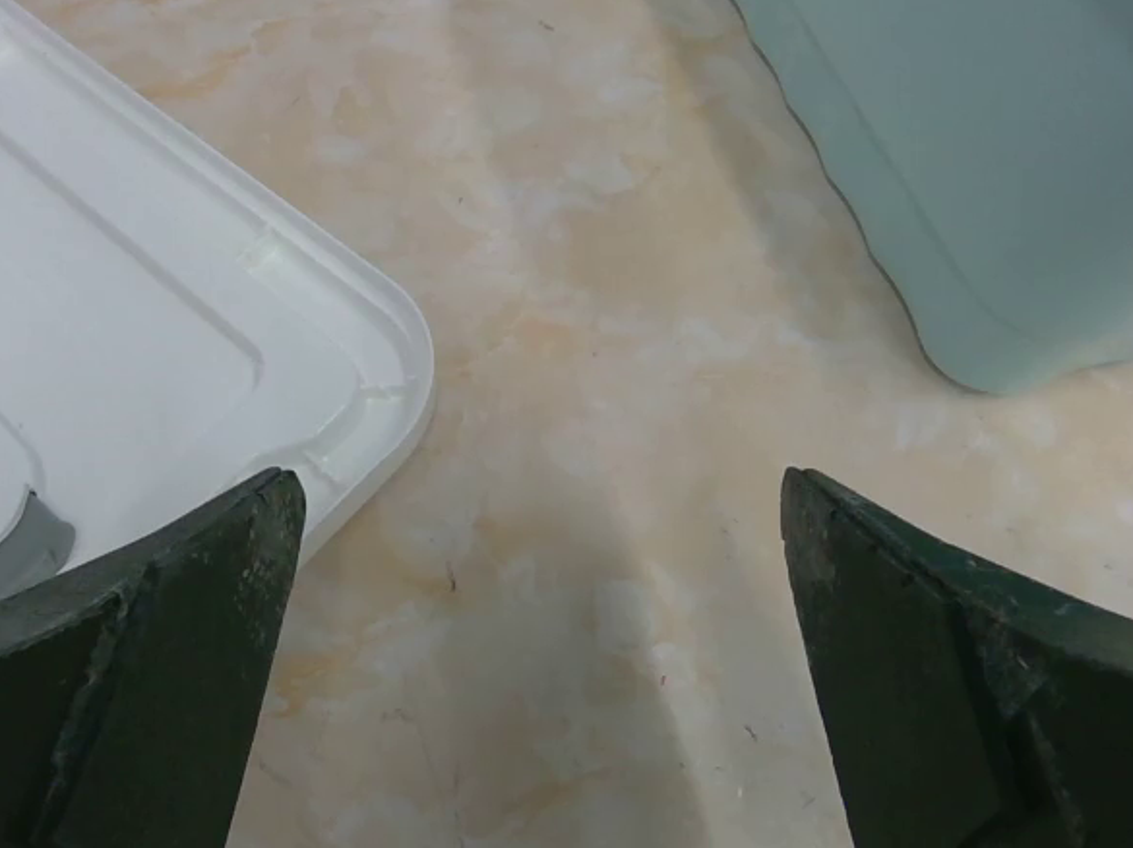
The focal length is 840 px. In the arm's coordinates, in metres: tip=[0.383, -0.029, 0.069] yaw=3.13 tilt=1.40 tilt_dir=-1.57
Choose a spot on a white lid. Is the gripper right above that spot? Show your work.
White lid: pixel (30, 310)
Going straight down, the gripper lands at: (550, 583)
Offset right in the image ≈ -0.144 m
Offset up in the image ≈ 0.075 m
Image right, in the arm's axes = (cos(yaw), sin(yaw)) = (cos(3.13), sin(3.13)) = (-1.000, 0.012)
Image up, in the arm's axes = (-sin(yaw), cos(yaw)) = (-0.012, -1.000)
Move = offset right * image right + offset up * image up = -0.144 * (-1.000, 0.012) + 0.075 * (-0.012, -1.000) = (0.143, -0.077) m
Goal = tip + move = (0.383, -0.029) + (0.143, -0.077) = (0.526, -0.106) m
Length of the move = sqrt(0.143^2 + (-0.077)^2) = 0.162 m
Lined up (within 0.02 m)? 0.162 >= 0.02, so no
